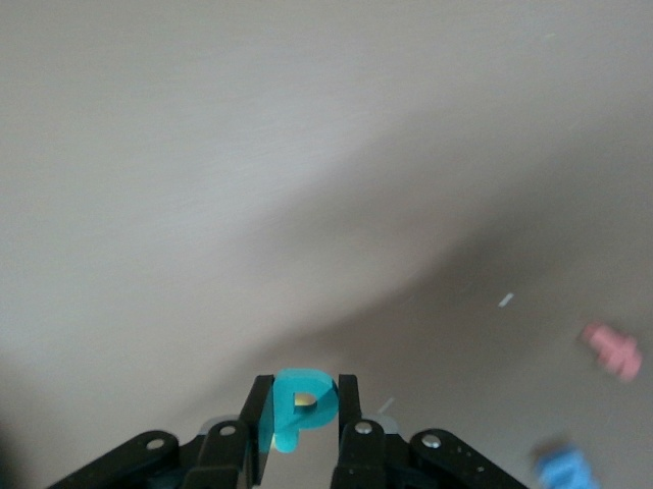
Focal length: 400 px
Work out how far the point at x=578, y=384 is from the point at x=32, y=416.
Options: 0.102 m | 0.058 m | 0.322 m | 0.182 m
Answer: 0.322 m
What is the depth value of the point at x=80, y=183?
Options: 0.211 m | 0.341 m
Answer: 0.211 m
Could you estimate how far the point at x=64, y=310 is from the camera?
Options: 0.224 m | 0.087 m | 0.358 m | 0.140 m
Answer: 0.224 m
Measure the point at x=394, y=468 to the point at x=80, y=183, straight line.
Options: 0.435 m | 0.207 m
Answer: 0.207 m
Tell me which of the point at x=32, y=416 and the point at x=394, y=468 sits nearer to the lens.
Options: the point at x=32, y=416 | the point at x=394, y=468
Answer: the point at x=394, y=468
